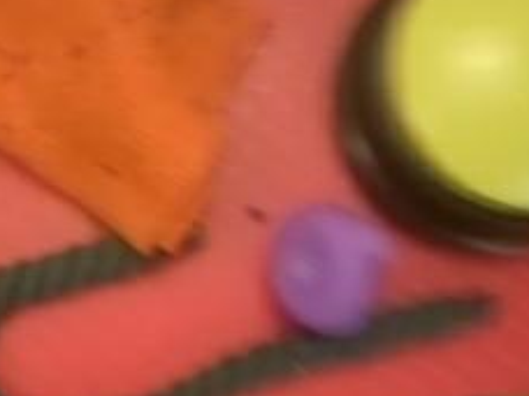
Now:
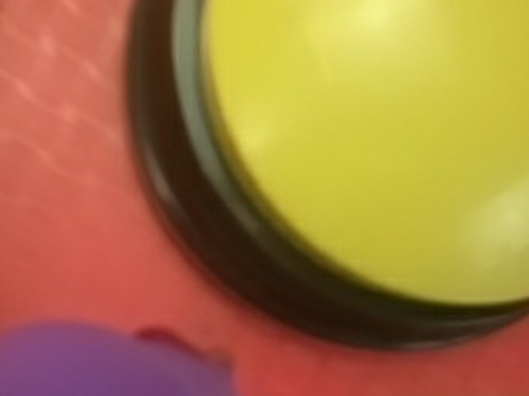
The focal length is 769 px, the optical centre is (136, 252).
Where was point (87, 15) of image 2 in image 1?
[322, 37]
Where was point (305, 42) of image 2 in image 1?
[449, 63]
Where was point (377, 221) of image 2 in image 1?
[471, 155]
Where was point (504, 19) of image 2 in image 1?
out of view
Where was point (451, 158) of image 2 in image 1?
[513, 130]
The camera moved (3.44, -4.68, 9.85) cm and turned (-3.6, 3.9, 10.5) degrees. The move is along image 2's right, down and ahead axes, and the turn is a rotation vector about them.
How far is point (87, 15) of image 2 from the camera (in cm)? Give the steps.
In image 1: (322, 37)
Lens distortion: small
With the camera's turn undone = (322, 37) rotated by (3.6, -3.9, -10.5) degrees = (224, -39)
Shift in x = 224 − 87 = 137 px
Pixels from centre = 224 − 136 = 88 px
Depth = (focal length × move right − pixels from centre × move ahead) ÷ shift = (769 × 3.44 − 88 × 9.85) ÷ 137 = (2645.36 − 866.8) ÷ 137 = 1778.56 ÷ 137 = 13.0 cm
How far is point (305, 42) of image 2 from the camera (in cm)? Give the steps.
In image 1: (449, 63)
Lens distortion: small
With the camera's turn undone = (449, 63) rotated by (3.6, -3.9, -10.5) degrees = (352, -33)
Shift in y = -33 − 42 = -75 px
Pixels from centre = -33 − 252 = -285 px
Depth = (focal length × move down − pixels from centre × move ahead) ÷ shift = (769 × (-4.68) − (-285) × 9.85) ÷ (-75) = (-3598.92 − (-2807.25)) ÷ (-75) = -791.67 ÷ (-75) = 10.6 cm
